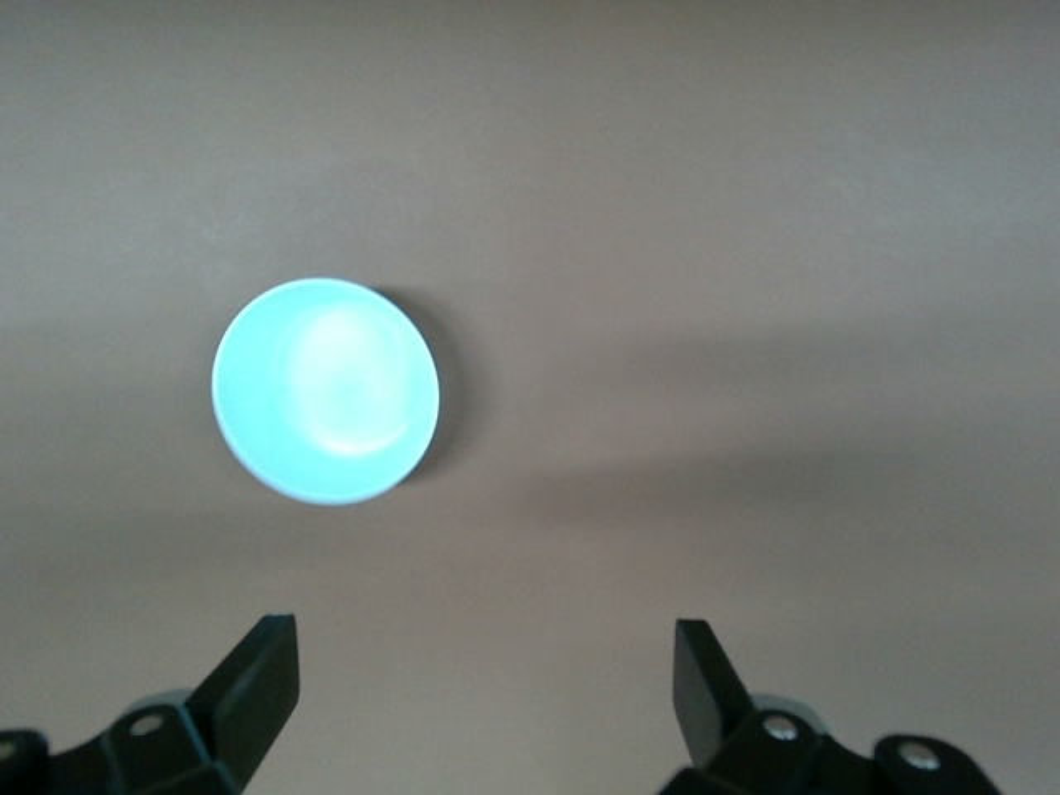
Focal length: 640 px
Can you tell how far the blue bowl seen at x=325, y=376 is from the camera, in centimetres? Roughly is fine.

The camera is separated from the blue bowl seen at x=325, y=376 by 38 centimetres.

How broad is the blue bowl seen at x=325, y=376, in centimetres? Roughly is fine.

The true width of the blue bowl seen at x=325, y=376 is 12 centimetres.

